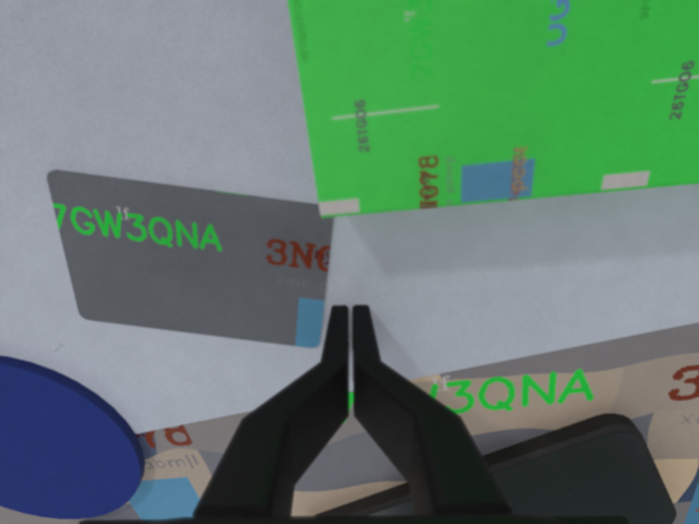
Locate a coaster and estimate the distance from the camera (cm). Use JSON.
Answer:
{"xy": [62, 446], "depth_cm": 16.4}

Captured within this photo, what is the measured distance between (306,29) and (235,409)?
13.8cm

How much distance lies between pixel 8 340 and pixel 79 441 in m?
0.052

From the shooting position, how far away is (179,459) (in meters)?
0.172

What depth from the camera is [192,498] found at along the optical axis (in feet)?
0.605

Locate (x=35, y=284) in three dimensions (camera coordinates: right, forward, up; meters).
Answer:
(-0.108, 0.132, -0.008)

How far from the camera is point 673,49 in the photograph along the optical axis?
0.239 ft

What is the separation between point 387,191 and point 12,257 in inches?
5.05

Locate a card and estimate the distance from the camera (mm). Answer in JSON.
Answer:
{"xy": [193, 258], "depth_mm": 124}

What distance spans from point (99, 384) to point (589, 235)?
0.185m

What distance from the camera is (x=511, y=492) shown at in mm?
159

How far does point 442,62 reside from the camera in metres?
0.076

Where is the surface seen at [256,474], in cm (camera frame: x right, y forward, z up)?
(-1.7, 7.1, -4.0)

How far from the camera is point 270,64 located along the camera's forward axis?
0.322ft

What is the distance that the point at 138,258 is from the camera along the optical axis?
124 mm

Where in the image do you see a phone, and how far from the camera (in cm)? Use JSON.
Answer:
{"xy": [562, 476], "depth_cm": 15.4}

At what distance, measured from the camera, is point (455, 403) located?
14.9 centimetres
